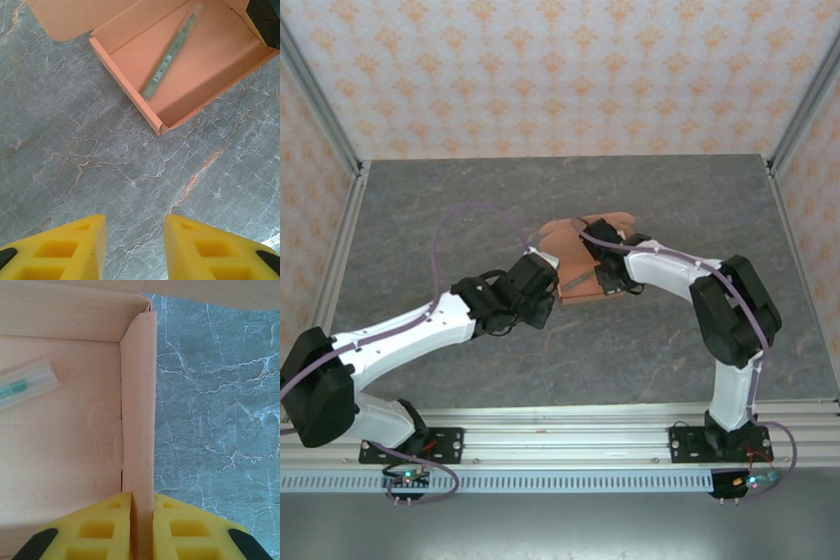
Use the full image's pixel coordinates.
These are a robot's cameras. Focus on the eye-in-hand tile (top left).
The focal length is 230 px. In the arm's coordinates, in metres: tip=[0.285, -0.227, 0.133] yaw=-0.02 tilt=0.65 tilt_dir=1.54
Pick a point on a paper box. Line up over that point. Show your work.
Paper box: pixel (205, 70)
Where the gripper would land: (135, 203)
Error right in the image ≈ 0.072 m
Error up in the image ≈ 0.130 m
Image right, in the arm's axes = (cos(yaw), sin(yaw)) = (cos(-0.02), sin(-0.02)) = (1.000, -0.020)
Image up, in the arm's axes = (-sin(yaw), cos(yaw)) = (0.020, 1.000)
Move = error right × image right + error up × image up = 0.072 × (1.000, -0.020) + 0.130 × (0.020, 1.000) = (0.075, 0.129) m
New position = tip + move = (0.285, -0.227) + (0.075, 0.129) = (0.360, -0.098) m
Distance to move = √(0.075² + 0.129²) = 0.149 m
Lined up to begin with (within 0.02 m)? 0.149 ≥ 0.02, so no
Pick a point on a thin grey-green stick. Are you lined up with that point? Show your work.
Thin grey-green stick: pixel (172, 50)
Where the gripper would land: (135, 203)
Error right in the image ≈ 0.041 m
Error up in the image ≈ 0.154 m
Image right, in the arm's axes = (cos(yaw), sin(yaw)) = (cos(-0.02), sin(-0.02)) = (1.000, -0.020)
Image up, in the arm's axes = (-sin(yaw), cos(yaw)) = (0.020, 1.000)
Move = error right × image right + error up × image up = 0.041 × (1.000, -0.020) + 0.154 × (0.020, 1.000) = (0.044, 0.153) m
New position = tip + move = (0.285, -0.227) + (0.044, 0.153) = (0.329, -0.074) m
Distance to move = √(0.044² + 0.153²) = 0.159 m
Lined up (within 0.02 m)? 0.159 ≥ 0.02, so no
